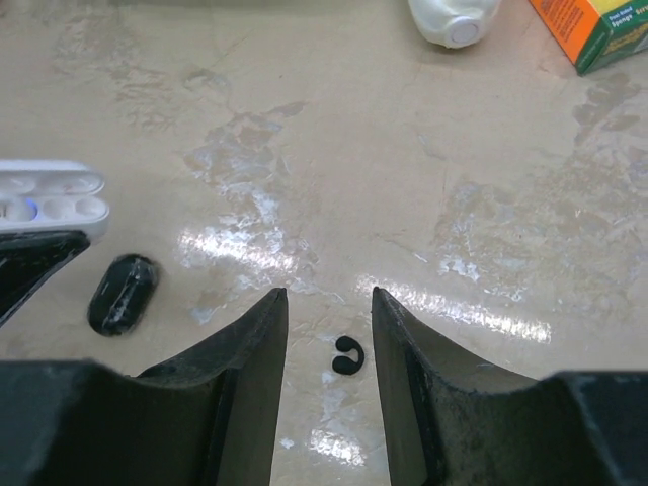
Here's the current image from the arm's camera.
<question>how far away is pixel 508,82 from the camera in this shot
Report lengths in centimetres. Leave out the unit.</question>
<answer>32.7</answer>
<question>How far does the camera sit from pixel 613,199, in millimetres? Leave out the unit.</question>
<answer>293</answer>
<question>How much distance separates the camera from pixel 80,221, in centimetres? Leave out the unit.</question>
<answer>21.6</answer>
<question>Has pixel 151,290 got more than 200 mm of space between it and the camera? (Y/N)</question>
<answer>Y</answer>
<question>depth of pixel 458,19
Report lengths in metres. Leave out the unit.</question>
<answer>0.294</answer>
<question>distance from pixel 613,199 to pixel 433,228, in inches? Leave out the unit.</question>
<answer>5.3</answer>
